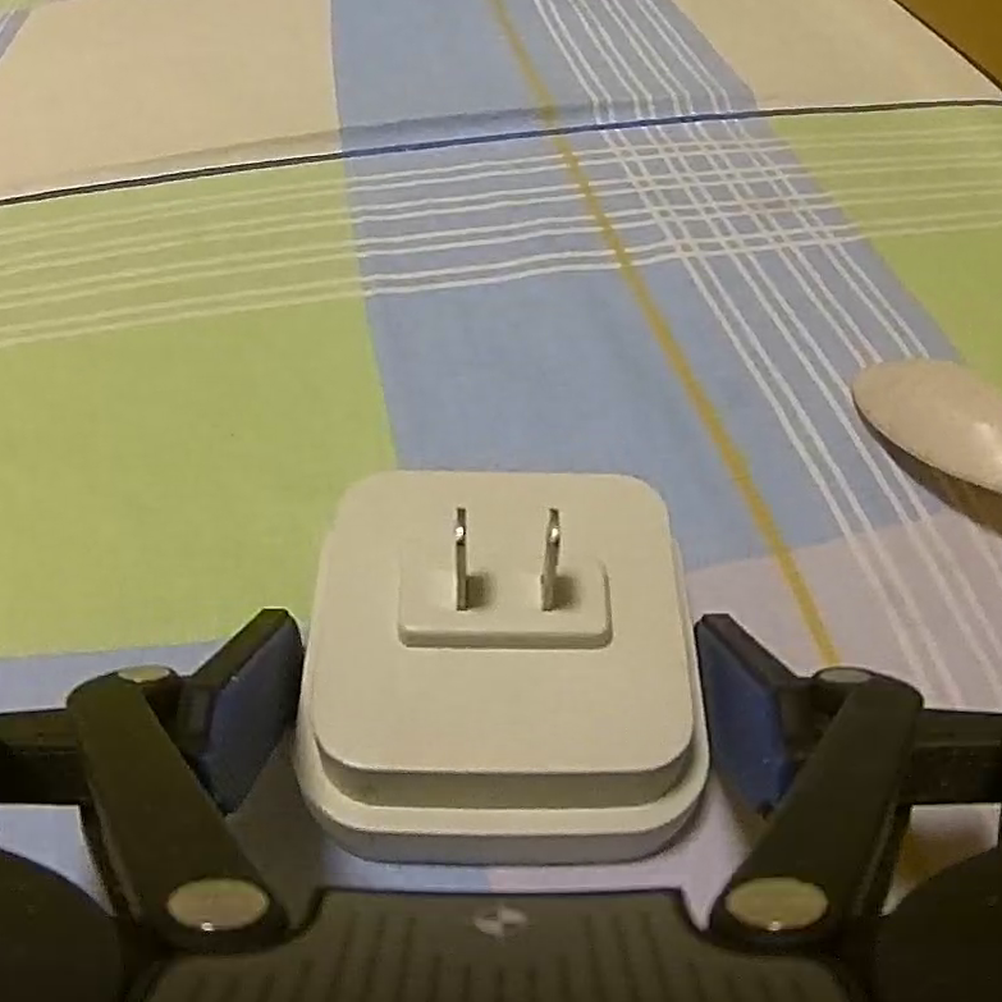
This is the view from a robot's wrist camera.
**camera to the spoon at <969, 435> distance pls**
That's 185 mm.

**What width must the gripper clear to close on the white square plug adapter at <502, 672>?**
Looks like 55 mm.

